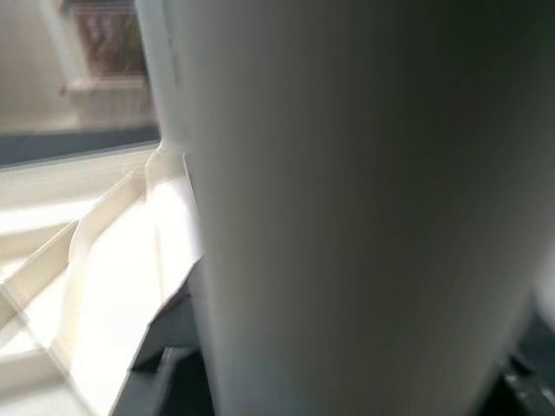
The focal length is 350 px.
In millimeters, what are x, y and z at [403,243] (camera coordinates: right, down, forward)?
(18, 6, 50)

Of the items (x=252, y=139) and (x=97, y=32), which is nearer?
(x=252, y=139)

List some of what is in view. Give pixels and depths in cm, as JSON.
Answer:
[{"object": "leg", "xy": [346, 217], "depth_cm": 5.0}]

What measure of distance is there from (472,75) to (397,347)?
43 millimetres

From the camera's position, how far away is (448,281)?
53 millimetres

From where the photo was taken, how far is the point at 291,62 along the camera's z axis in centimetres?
4.4

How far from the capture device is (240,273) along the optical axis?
0.061 m

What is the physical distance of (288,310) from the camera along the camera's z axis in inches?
2.32

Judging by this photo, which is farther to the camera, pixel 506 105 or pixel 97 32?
pixel 97 32

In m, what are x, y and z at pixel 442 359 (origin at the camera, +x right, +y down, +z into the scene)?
(0.029, 0.027, 0.059)

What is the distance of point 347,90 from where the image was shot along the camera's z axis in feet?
0.144

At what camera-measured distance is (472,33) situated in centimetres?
4.0

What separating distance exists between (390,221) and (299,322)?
0.94 inches

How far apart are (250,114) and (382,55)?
1.9 centimetres

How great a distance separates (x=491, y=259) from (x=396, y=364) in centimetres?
2.4

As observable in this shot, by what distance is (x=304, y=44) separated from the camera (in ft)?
0.141

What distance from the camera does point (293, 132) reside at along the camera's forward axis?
0.047 meters
